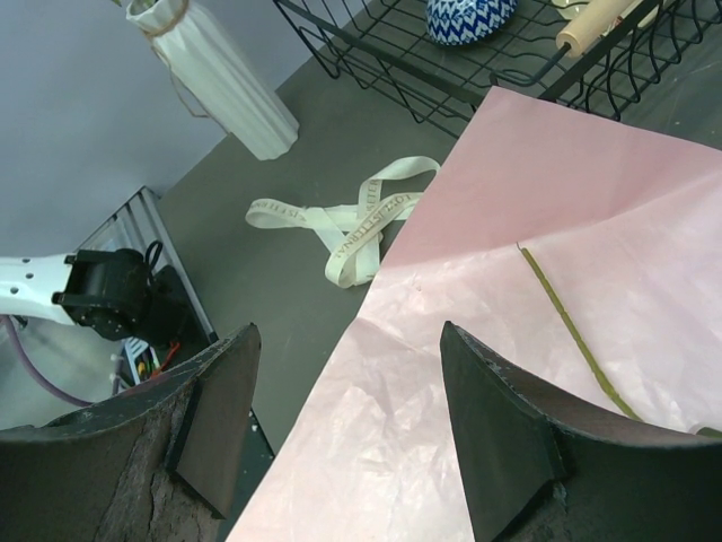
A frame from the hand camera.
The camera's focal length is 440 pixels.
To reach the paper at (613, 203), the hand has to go right.
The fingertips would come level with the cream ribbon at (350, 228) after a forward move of 296mm.
